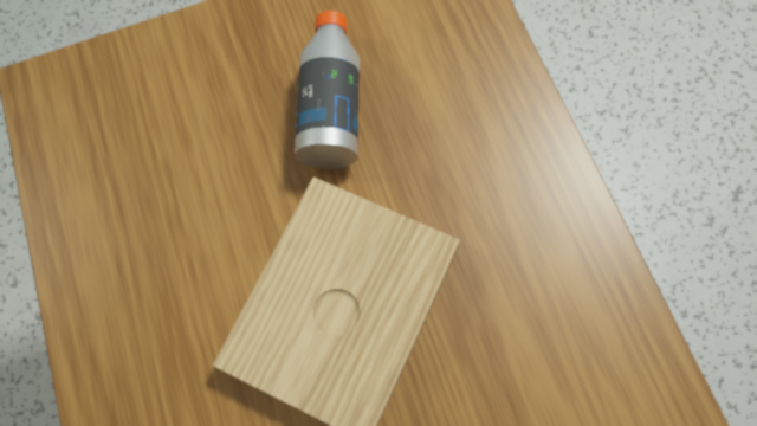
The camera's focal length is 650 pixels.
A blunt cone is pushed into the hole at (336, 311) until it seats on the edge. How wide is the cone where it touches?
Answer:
3.9cm
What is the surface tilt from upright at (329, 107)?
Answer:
79°
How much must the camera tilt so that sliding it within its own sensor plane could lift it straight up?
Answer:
71°
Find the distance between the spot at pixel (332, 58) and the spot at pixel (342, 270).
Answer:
18.8cm
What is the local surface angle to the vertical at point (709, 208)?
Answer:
90°
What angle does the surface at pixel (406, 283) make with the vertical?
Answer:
90°
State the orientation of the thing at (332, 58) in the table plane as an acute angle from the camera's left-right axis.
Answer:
90°
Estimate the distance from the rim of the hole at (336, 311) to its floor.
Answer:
0.4cm
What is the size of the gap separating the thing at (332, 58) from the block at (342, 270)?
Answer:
1.8cm
